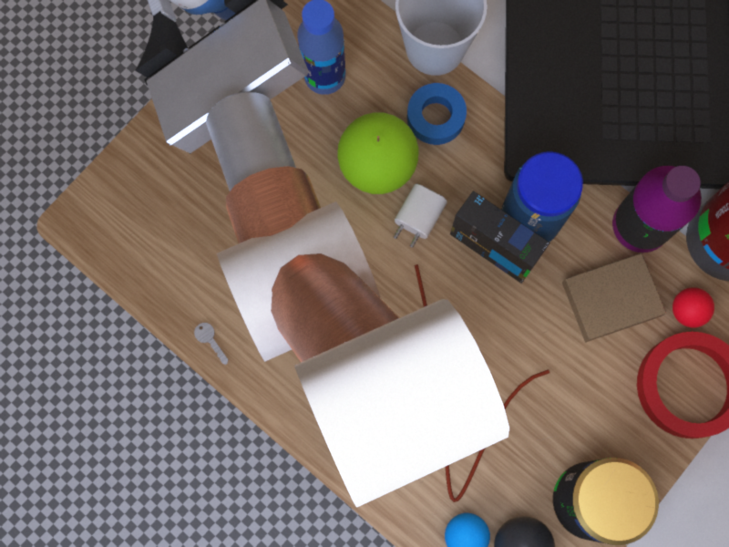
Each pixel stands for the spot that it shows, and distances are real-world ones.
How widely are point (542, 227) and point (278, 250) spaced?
1.292 ft

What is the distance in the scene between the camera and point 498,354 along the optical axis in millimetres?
1004

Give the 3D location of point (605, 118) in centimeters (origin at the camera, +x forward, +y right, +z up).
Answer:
(104.4, 25.1, 16.1)

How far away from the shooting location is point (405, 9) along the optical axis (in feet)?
3.35

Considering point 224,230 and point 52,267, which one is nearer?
point 224,230

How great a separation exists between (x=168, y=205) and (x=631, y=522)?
0.55m

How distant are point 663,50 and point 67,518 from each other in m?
1.15

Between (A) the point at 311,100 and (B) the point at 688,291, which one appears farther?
(A) the point at 311,100

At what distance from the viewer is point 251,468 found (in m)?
1.63

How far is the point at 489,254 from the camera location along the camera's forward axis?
100.2 cm

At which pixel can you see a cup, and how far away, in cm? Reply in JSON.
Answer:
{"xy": [439, 30], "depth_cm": 107.7}

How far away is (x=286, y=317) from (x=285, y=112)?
20.32 inches

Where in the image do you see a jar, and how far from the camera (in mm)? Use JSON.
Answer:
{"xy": [545, 193], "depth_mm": 910}

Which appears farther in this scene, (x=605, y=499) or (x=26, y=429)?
(x=26, y=429)

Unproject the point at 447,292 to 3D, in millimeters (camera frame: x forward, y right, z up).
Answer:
(1019, 85, -19)

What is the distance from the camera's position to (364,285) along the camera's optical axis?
1.908 feet

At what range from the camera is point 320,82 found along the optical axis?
1.04 meters

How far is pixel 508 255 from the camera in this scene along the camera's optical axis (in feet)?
3.17

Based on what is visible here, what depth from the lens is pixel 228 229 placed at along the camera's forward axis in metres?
1.03
